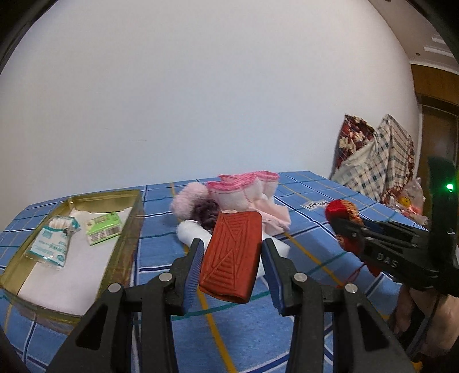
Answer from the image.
(1) Please state how far the blue checked towel at pixel <247, 338> has to travel left/right, up/down and forward/back, in directions relative to the camera, to get to the fluffy pink cloth at pixel <195, 192>. Give it in m. Roughly is fine. Count right and down and forward as positive.
Solution: [-0.07, -0.13, 0.15]
(2) Would you say the fluffy pink cloth at pixel <195, 192> is wider than 0.02 m?
Solution: yes
